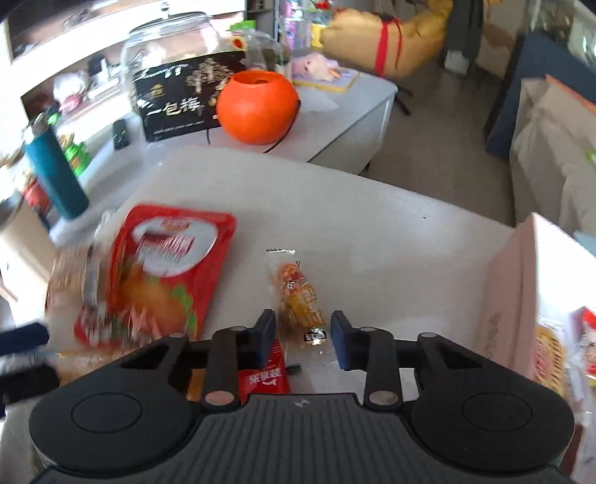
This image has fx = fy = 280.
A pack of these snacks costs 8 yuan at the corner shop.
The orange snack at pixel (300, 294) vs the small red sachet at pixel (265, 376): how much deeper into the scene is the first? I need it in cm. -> 2.4 cm
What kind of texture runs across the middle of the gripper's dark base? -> Ridged
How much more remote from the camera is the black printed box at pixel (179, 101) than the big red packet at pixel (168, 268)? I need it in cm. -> 29.9 cm
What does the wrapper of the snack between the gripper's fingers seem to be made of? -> Clear, shiny plastic
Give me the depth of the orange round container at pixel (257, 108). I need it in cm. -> 40.6 cm
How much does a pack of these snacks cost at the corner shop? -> A pack costs 8 yuan at the corner shop.
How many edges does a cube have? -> A cube has twelve edges.
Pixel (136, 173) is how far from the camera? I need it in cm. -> 43.8 cm
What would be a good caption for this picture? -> A black gripper reaches toward a wrapped snack on a white table.
